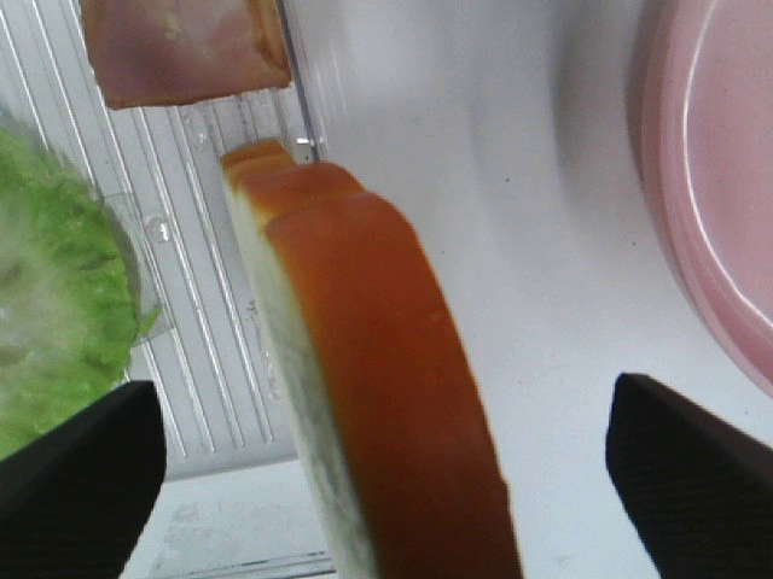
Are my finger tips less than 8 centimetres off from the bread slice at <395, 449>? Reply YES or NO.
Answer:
YES
